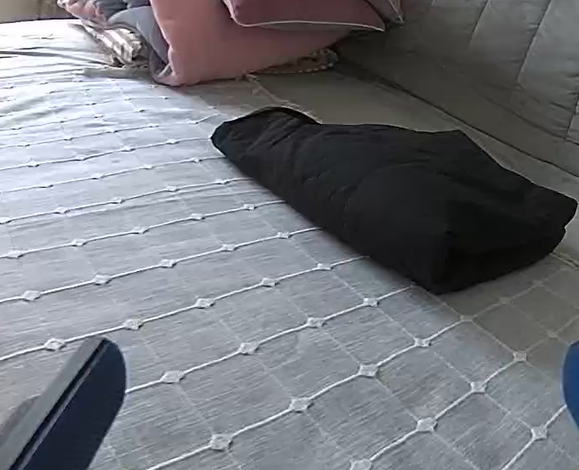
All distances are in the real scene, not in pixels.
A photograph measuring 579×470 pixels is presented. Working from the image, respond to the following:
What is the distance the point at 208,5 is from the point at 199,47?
8.8cm

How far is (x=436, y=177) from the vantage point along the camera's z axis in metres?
0.581

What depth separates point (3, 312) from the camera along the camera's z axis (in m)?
0.398

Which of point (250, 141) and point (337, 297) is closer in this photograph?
point (337, 297)

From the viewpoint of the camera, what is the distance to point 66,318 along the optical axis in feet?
1.341

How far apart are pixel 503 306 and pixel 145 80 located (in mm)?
823

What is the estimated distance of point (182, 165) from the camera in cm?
70.8

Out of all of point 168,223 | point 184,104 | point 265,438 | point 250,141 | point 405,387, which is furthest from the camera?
point 184,104

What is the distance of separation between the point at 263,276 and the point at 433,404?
20.6cm

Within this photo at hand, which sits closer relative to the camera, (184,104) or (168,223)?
(168,223)

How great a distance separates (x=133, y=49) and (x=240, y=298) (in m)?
0.772

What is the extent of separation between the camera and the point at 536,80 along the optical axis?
0.914m

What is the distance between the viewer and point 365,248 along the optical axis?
1.866 ft

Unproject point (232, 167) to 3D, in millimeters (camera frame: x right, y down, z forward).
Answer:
(-80, -94, 728)

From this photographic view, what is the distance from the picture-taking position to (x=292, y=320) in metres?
0.465

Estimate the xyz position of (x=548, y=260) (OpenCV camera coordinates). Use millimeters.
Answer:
(332, 37, 620)

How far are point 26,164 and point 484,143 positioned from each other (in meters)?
0.806

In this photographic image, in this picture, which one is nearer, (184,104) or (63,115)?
(63,115)

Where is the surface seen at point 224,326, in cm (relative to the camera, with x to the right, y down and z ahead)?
(-5.6, 7.8, 44.2)

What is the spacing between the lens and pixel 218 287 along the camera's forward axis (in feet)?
1.600

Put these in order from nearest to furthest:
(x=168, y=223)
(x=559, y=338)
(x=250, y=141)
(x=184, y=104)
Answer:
(x=559, y=338)
(x=168, y=223)
(x=250, y=141)
(x=184, y=104)

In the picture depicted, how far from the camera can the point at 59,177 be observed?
0.619 metres

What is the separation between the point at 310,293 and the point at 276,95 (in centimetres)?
64.9
